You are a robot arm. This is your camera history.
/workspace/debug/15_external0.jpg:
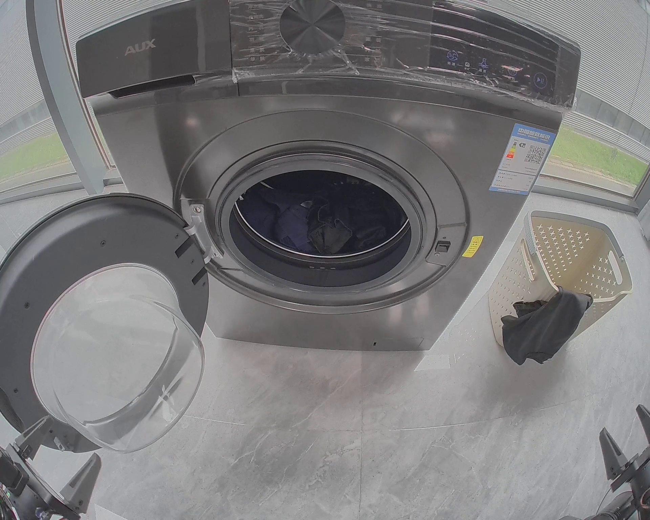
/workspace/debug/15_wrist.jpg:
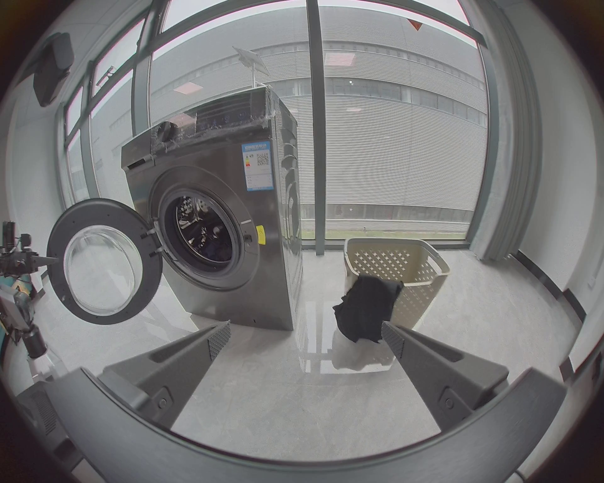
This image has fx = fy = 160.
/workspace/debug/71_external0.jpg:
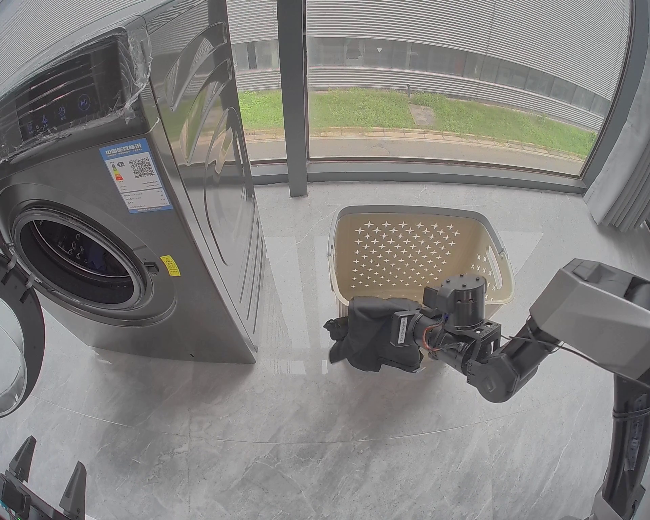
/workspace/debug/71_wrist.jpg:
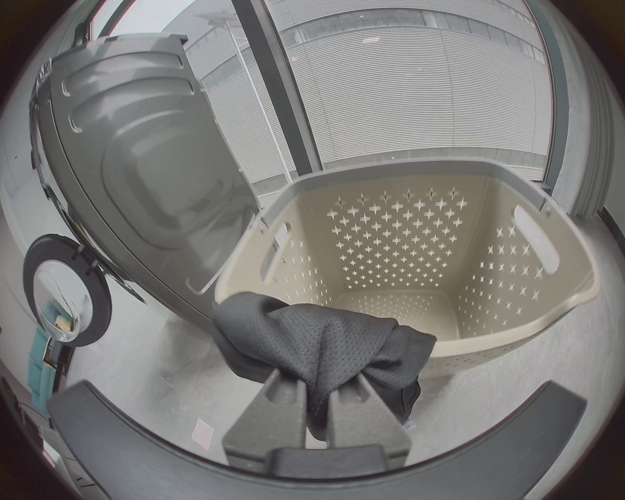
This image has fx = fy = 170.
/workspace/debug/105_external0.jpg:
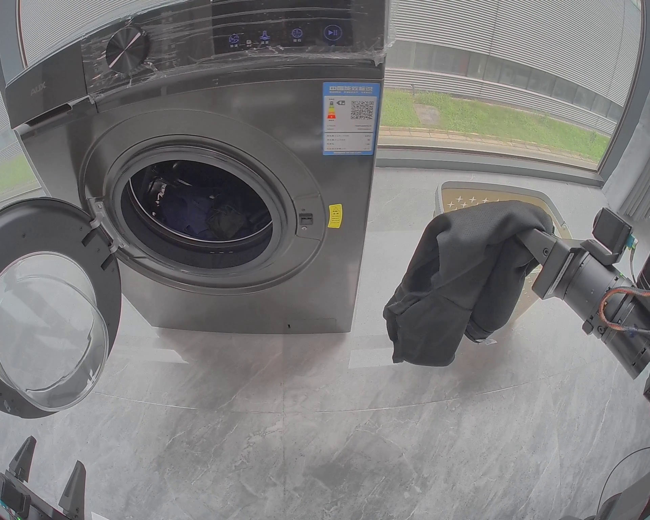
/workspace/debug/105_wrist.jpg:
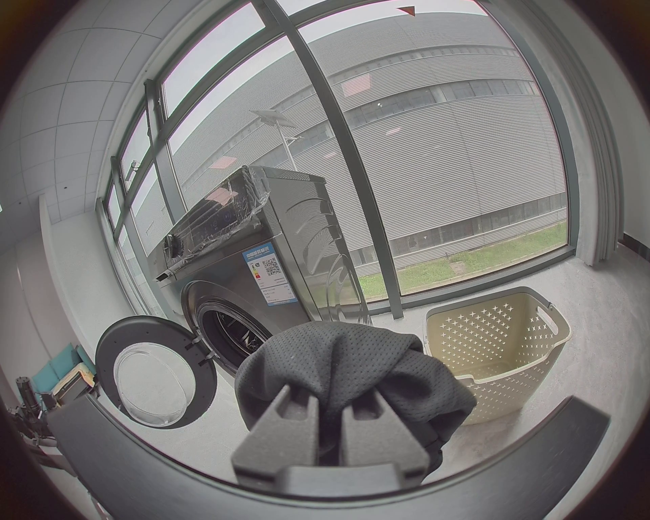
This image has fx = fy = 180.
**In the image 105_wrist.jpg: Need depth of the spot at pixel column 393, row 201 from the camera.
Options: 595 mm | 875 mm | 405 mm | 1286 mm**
875 mm

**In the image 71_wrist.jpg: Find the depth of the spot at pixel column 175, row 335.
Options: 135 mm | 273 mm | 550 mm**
550 mm

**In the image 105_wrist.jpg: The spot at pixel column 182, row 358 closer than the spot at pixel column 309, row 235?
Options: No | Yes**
No

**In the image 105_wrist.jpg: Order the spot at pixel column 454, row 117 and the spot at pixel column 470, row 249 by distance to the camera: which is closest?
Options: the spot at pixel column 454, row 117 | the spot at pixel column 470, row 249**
the spot at pixel column 454, row 117

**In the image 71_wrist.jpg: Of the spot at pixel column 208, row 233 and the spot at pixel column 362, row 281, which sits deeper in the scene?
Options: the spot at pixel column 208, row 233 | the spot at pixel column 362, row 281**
the spot at pixel column 362, row 281

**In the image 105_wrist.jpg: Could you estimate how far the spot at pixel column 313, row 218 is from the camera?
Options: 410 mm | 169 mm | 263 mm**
410 mm

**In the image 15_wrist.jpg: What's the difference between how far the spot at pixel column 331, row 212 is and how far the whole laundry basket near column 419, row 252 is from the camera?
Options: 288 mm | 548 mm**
548 mm

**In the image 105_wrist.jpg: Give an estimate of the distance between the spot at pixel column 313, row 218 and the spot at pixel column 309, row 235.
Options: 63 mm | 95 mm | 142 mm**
63 mm

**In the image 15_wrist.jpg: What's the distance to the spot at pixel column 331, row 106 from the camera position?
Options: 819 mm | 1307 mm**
819 mm

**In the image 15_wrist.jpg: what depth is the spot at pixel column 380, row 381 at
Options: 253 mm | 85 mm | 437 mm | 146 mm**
437 mm

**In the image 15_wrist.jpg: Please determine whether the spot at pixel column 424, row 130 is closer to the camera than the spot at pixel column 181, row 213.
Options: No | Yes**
No

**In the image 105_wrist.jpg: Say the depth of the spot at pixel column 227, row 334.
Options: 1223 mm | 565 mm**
565 mm

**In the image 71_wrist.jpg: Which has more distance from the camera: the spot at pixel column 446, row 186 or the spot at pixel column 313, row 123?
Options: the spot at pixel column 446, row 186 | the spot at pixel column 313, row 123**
the spot at pixel column 313, row 123

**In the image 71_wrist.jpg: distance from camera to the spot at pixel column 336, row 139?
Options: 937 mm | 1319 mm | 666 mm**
666 mm

